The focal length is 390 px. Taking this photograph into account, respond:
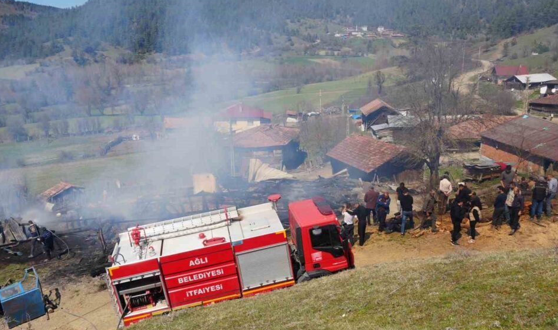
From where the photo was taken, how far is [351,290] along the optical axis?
8207mm

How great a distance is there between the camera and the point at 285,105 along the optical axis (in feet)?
222

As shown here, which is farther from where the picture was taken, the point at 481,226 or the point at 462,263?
the point at 481,226

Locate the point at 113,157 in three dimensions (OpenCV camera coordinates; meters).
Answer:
(-20.87, -0.98, 49.04)

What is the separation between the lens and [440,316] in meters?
6.17

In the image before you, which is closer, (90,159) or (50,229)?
(50,229)

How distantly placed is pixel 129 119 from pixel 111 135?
374 cm

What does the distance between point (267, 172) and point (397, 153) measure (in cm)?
884

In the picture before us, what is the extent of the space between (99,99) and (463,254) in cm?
5174

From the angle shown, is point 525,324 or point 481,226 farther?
point 481,226

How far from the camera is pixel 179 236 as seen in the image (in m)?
10.3

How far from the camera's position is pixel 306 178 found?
99.8ft

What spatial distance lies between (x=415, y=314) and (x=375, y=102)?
4530 centimetres

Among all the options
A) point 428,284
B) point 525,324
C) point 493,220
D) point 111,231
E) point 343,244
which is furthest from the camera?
point 111,231

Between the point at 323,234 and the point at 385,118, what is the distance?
1610 inches

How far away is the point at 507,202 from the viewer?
1163cm

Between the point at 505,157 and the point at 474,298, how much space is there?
24082mm

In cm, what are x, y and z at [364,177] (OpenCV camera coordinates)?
(566, 82, 2599)

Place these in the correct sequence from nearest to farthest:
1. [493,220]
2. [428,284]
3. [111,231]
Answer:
[428,284]
[493,220]
[111,231]

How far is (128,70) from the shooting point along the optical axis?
45330 mm

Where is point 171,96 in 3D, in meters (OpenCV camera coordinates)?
(-13.66, -8.75, 49.62)

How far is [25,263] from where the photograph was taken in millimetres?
15458

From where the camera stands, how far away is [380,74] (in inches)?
2871
